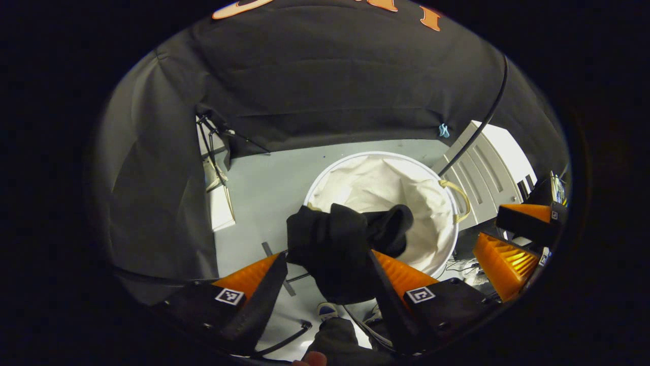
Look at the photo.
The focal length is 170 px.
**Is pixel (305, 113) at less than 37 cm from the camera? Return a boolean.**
False

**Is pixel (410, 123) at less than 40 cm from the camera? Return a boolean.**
False

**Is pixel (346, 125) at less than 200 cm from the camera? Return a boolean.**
True

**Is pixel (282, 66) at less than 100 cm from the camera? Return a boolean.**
True

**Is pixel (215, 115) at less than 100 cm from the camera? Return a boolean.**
True

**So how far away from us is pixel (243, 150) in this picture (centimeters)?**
87.8 cm

